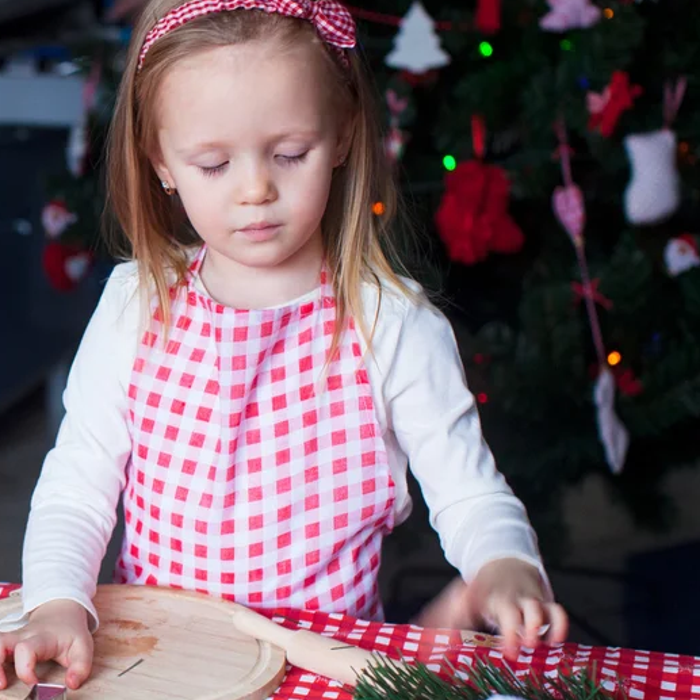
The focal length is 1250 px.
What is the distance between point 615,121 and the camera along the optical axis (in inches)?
93.9

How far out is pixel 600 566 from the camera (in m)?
2.67

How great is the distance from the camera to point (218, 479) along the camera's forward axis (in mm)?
1166

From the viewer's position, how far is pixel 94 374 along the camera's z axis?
120cm

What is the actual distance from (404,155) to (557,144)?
0.32 metres

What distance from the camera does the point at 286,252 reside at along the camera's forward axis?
42.8 inches

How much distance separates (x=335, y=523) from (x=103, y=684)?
369 millimetres

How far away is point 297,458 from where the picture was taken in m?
1.18

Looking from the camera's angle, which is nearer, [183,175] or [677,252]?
[183,175]

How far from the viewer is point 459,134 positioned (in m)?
2.52

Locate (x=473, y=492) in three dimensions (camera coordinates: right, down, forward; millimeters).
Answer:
(111, 128, 1124)

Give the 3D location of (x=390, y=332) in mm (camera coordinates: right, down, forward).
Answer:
(39, -17, 1197)

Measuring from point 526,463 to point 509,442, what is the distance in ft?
0.23

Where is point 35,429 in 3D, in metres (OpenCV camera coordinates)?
(-0.87, 0.22, 3.48)

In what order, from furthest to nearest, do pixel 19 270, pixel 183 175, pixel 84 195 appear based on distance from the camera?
1. pixel 19 270
2. pixel 84 195
3. pixel 183 175

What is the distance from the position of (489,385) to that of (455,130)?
1.81 feet

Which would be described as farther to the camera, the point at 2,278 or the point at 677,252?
the point at 2,278

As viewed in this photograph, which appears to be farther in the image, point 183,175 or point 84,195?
point 84,195

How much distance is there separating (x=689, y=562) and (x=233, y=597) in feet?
5.79

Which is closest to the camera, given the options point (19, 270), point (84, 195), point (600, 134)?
point (600, 134)

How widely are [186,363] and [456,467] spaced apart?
275 mm

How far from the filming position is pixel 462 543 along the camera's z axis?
1.08 meters

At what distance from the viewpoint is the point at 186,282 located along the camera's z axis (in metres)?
1.22
